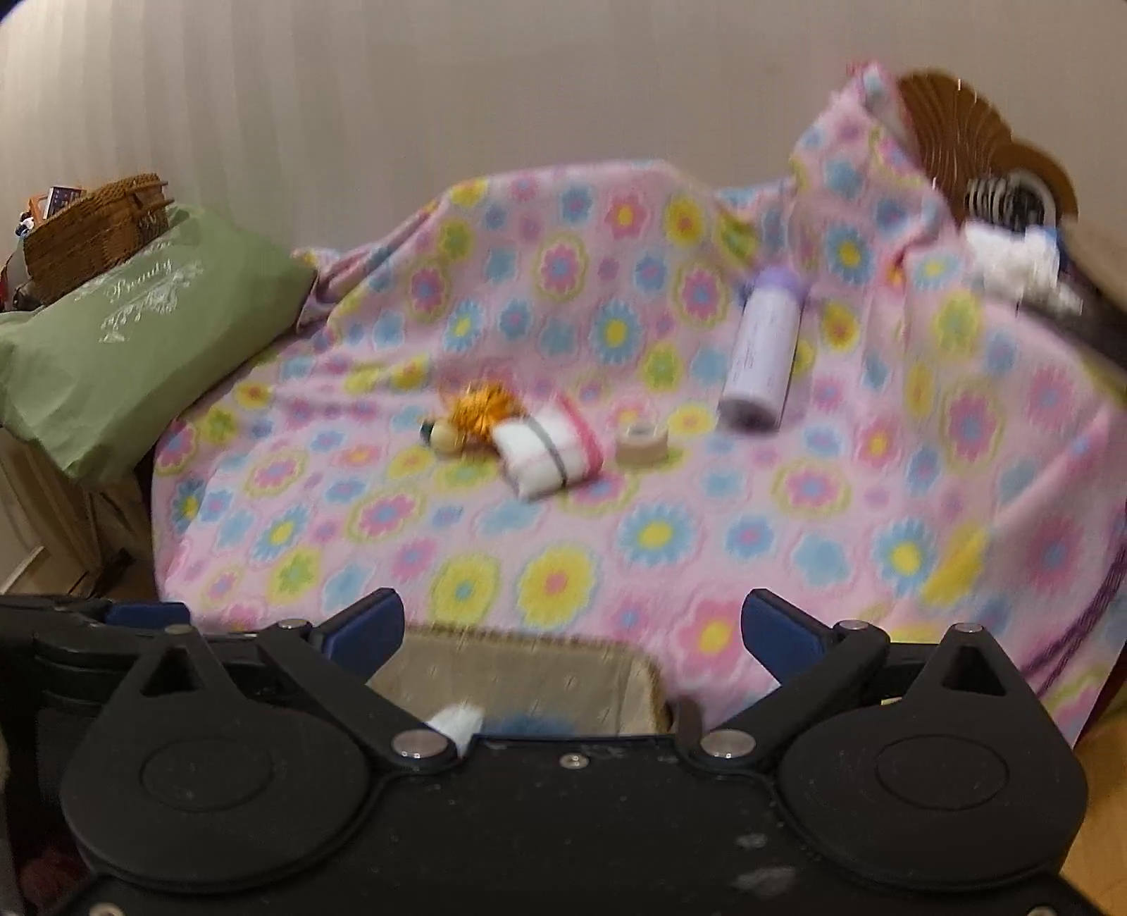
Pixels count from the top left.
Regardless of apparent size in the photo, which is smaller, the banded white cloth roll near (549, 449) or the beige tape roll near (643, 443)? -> The beige tape roll.
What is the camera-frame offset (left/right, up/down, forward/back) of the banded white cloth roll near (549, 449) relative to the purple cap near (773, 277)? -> 240 mm to the left; 195 mm down; 95 mm back.
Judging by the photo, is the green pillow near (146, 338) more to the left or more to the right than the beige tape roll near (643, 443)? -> Left.
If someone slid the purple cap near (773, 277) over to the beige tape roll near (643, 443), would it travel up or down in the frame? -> Down.
